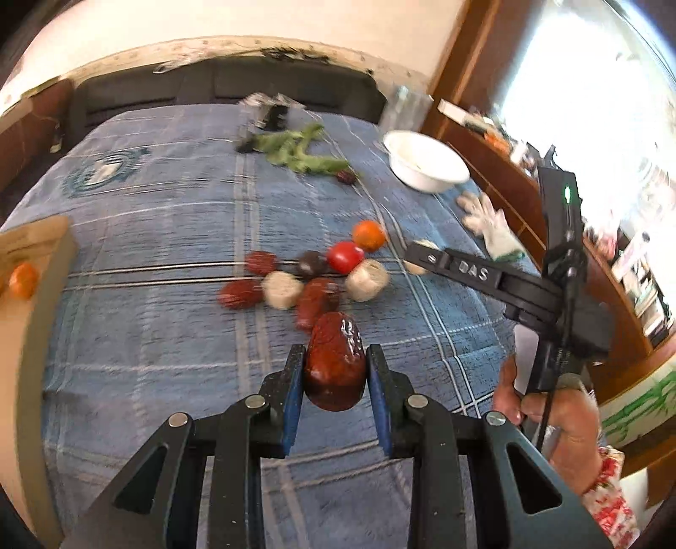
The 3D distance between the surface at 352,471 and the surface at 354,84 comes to 142.3 centimetres.
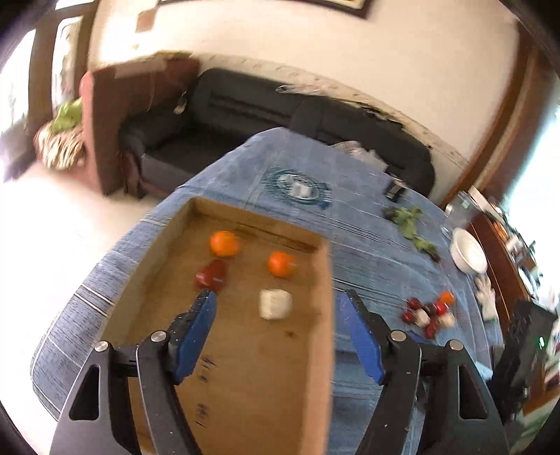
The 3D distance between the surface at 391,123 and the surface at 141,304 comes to 162.1 centimetres.
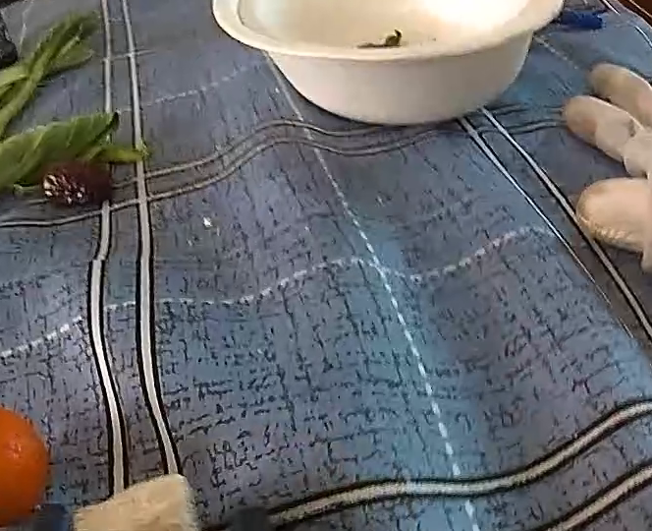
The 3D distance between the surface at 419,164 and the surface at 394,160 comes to 1.0 centimetres.
